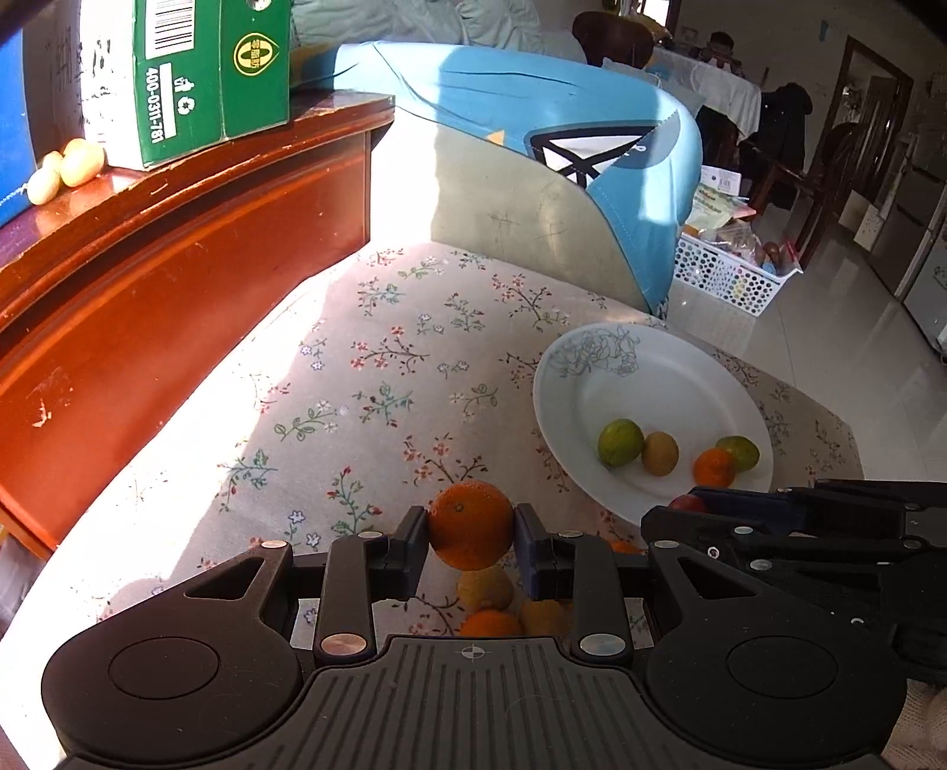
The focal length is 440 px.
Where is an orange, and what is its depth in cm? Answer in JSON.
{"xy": [472, 517], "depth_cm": 14.0}
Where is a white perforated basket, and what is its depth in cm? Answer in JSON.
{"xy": [702, 266], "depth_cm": 112.4}
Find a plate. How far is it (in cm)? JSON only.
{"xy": [603, 372], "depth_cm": 34.9}
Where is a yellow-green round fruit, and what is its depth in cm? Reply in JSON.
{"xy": [619, 439], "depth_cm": 27.5}
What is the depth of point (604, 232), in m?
0.377
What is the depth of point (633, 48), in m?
1.357
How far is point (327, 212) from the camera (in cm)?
37.4
